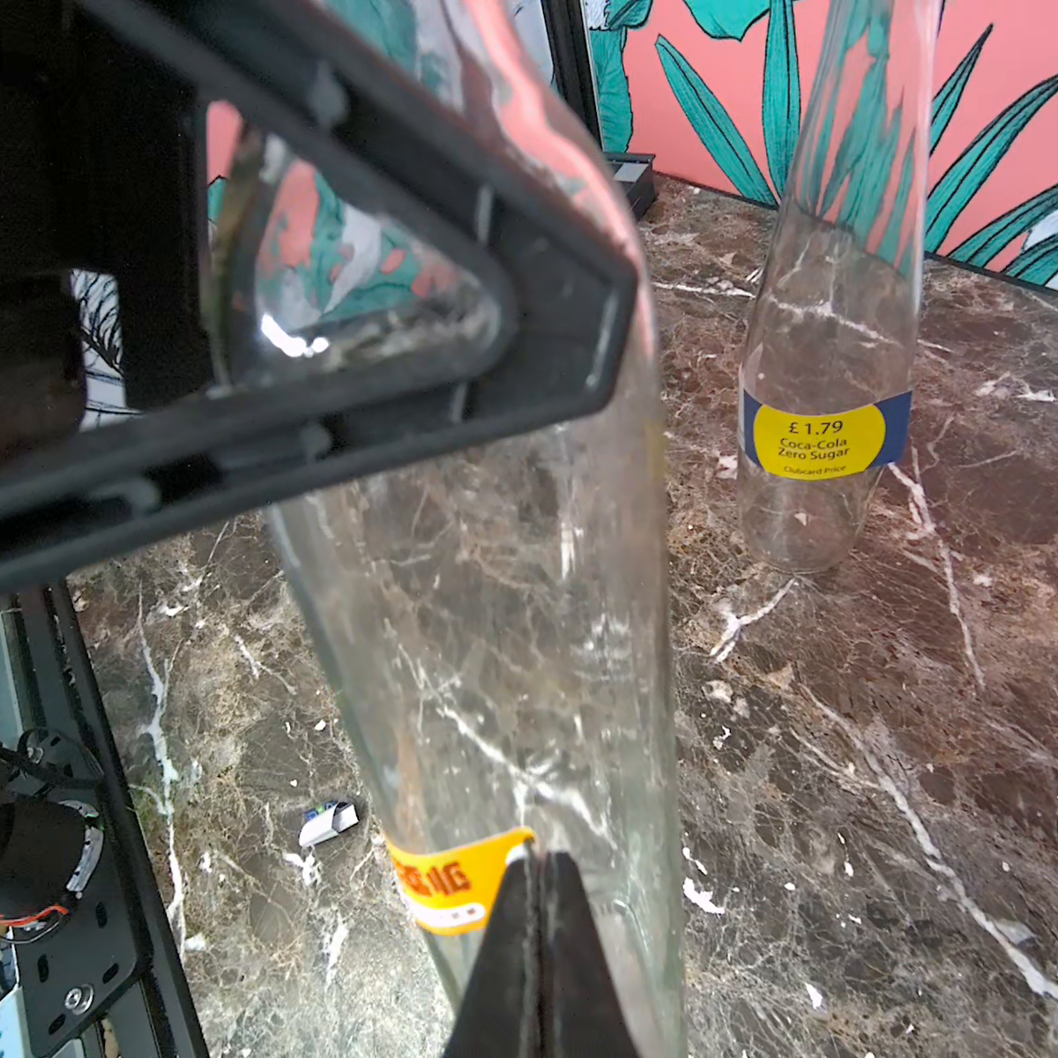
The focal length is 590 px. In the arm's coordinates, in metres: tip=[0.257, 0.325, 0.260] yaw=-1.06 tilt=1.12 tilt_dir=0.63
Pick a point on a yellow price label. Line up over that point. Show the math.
Yellow price label: pixel (801, 446)
Spot straight below the gripper: (660, 977)
Gap right in the picture ≈ 0.099 m
Gap up in the picture ≈ 0.187 m
Picture right, in the arm's axes = (cos(yaw), sin(yaw)) = (cos(-1.06), sin(-1.06)) = (0.489, -0.872)
Picture up, in the arm's axes = (-sin(yaw), cos(yaw)) = (0.872, 0.489)
Move = gap right * picture right + gap up * picture up = 0.099 * (0.489, -0.872) + 0.187 * (0.872, 0.489) = (0.211, 0.005) m
Target = tip + move = (0.257, 0.325) + (0.211, 0.005) = (0.468, 0.330) m
Distance to move = sqrt(0.211^2 + 0.005^2) = 0.211 m
Already lined up (within 0.02 m)? 0.211 >= 0.02, so no
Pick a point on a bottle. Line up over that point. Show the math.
Bottle: pixel (831, 328)
Spot straight below the gripper: (660, 977)
Gap right in the picture ≈ 0.106 m
Gap up in the picture ≈ 0.194 m
Picture right, in the arm's axes = (cos(yaw), sin(yaw)) = (cos(-1.06), sin(-1.06)) = (0.489, -0.872)
Picture up, in the arm's axes = (-sin(yaw), cos(yaw)) = (0.872, 0.489)
Move = gap right * picture right + gap up * picture up = 0.106 * (0.489, -0.872) + 0.194 * (0.872, 0.489) = (0.221, 0.002) m
Target = tip + move = (0.257, 0.325) + (0.221, 0.002) = (0.478, 0.327) m
Distance to move = sqrt(0.221^2 + 0.002^2) = 0.221 m
Already lined up (within 0.02 m)? 0.221 >= 0.02, so no
